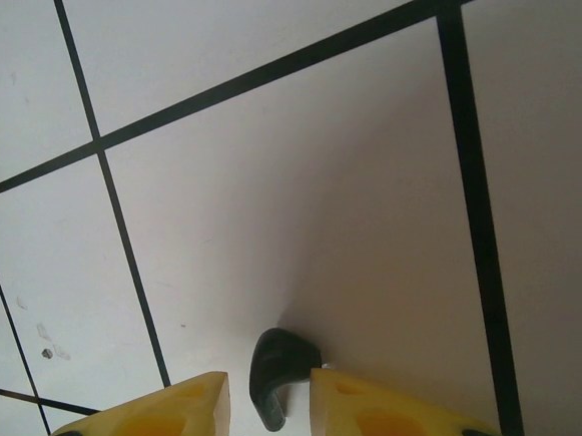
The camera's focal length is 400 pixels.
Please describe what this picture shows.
The picture shows a small, dark, curved object lying on a pale surface marked with dark lines, close to the two fingers of a gripper.
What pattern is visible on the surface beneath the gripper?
The surface bears a grid of dark intersecting lines, resembling tiles.
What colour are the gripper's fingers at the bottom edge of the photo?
Yellow and orange
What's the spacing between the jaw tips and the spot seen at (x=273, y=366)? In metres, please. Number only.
0.006
